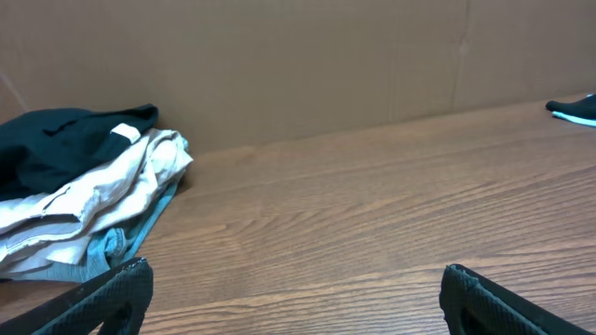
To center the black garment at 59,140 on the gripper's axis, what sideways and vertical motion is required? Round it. Left by 0.28 m, down by 0.05 m.
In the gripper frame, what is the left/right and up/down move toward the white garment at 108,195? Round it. Left by 0.22 m, down by 0.11 m.
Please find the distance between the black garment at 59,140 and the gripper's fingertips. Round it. Roughly 0.38 m.
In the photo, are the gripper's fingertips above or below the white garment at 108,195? Below.
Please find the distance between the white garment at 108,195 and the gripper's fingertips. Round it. Roughly 0.34 m.
